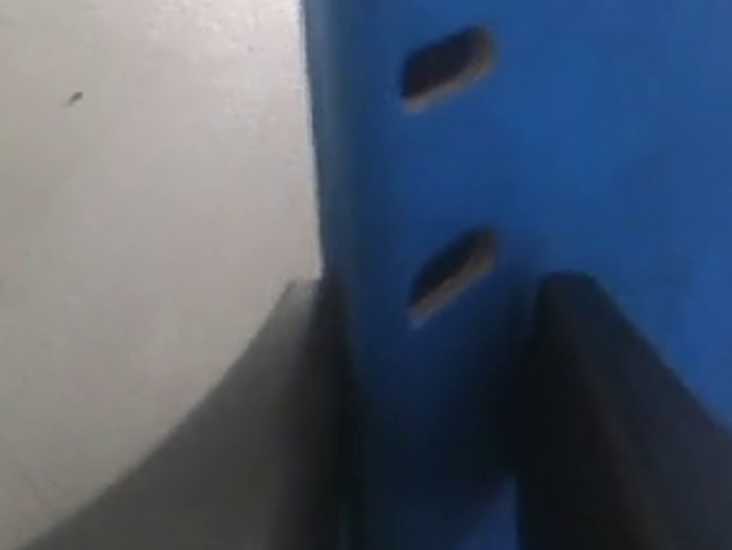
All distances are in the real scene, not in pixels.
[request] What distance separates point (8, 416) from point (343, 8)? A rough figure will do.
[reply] 9 centimetres
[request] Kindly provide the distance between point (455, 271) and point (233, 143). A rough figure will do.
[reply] 11 centimetres
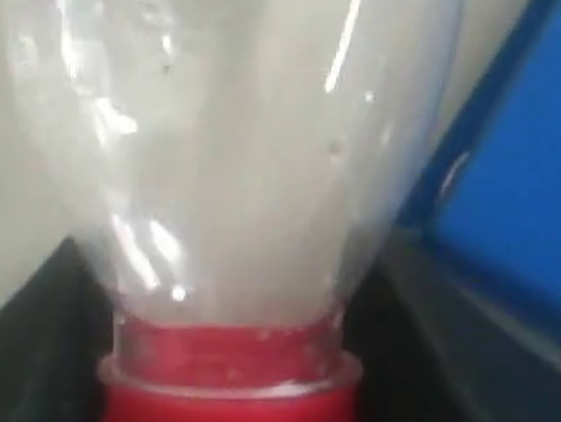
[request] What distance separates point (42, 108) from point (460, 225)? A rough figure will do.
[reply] 7 centimetres
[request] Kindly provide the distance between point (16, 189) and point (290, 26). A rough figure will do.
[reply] 5 centimetres
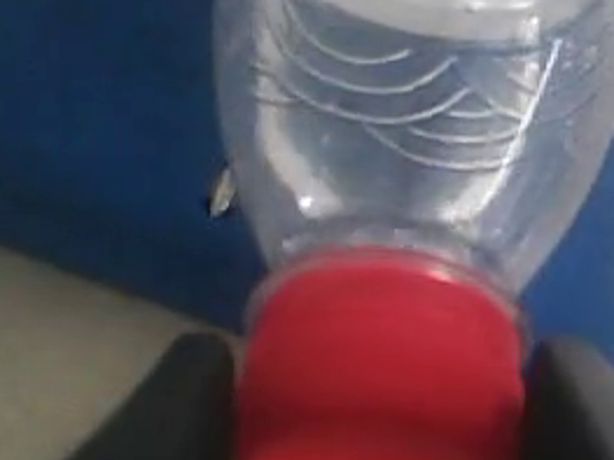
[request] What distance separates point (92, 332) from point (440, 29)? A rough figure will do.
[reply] 8 centimetres
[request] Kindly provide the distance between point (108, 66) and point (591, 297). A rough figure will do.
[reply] 9 centimetres
